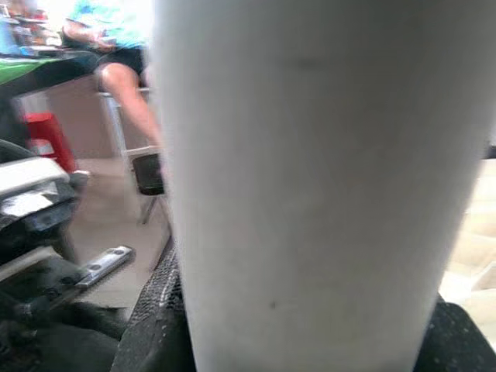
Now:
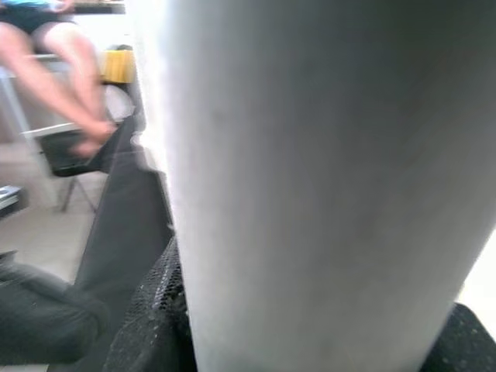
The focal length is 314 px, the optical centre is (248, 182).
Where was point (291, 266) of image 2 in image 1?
out of view
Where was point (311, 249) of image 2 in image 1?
out of view
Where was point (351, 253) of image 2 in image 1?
out of view
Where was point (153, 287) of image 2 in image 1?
on the gripper
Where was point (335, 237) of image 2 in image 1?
out of view
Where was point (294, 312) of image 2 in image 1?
out of view
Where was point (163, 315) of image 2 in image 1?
on the gripper
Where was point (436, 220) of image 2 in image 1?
out of view
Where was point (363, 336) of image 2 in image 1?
out of view
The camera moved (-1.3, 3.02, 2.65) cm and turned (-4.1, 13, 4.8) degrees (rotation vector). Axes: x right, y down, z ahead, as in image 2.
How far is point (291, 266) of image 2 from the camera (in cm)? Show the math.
Same point in image 1: out of view, so can't triangulate
Depth ≈ 4.9 cm
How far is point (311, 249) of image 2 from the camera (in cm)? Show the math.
Same point in image 1: out of view, so can't triangulate
Depth ≈ 4.7 cm
